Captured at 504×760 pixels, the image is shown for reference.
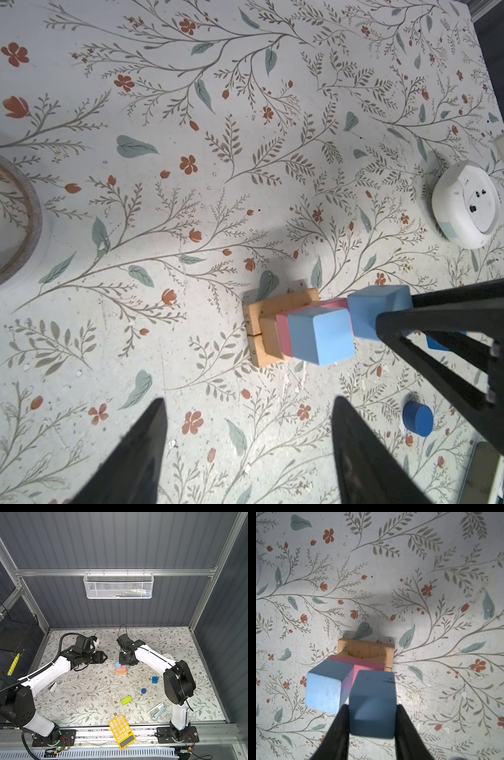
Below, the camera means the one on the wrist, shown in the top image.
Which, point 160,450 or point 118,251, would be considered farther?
point 118,251

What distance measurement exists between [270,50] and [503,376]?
0.333 meters

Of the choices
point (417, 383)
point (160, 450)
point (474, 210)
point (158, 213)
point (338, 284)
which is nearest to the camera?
point (160, 450)

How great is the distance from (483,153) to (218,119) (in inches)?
18.20

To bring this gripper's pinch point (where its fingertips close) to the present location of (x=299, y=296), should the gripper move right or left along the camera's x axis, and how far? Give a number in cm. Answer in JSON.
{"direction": "right", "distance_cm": 4.6}

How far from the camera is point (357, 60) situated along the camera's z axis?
1.232 ft

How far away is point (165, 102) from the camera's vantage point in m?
0.254

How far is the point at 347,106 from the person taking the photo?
354mm

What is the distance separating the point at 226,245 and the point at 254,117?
0.131 m

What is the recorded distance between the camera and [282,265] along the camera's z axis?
279 mm

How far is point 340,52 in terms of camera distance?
364mm

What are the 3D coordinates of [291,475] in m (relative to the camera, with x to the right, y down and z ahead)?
(0.035, 0.184, 0.250)

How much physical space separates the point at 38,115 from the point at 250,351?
240mm

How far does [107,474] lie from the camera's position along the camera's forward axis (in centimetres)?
6.3

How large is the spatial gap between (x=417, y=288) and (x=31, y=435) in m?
0.396

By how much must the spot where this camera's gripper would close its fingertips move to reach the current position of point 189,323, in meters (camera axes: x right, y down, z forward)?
(-0.050, 0.005, 0.139)

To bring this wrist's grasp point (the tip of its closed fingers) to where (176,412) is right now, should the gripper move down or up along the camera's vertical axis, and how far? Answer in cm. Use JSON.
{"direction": "down", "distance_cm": 6.5}

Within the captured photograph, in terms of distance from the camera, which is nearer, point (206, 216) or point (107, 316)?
point (107, 316)

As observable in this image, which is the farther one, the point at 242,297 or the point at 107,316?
the point at 242,297

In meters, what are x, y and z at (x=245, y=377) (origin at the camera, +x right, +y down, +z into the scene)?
(-0.006, 0.102, 0.246)

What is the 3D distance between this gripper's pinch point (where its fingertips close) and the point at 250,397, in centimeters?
16.5

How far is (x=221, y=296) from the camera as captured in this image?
9.76 inches

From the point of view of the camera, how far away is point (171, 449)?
0.213 metres

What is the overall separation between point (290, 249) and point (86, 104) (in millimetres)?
211

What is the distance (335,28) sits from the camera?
36.7 centimetres

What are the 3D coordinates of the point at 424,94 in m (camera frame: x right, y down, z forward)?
(0.258, -0.221, 0.429)

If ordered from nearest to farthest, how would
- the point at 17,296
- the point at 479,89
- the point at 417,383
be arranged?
the point at 17,296 < the point at 417,383 < the point at 479,89
